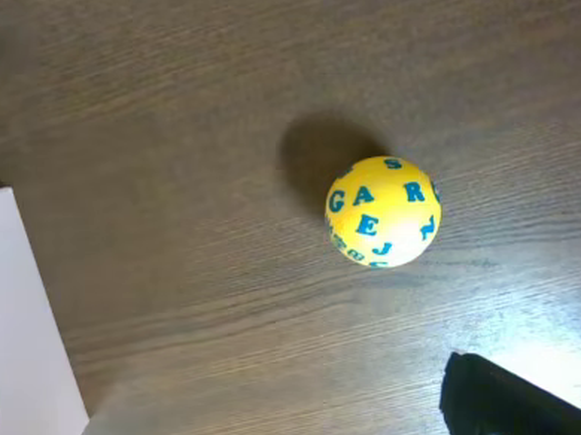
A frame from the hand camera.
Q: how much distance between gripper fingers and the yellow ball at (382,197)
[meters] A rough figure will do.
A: roughly 0.19 m
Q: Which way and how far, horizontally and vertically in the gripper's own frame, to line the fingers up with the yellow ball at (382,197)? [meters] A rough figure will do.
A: right: 0.09 m and down: 0.04 m
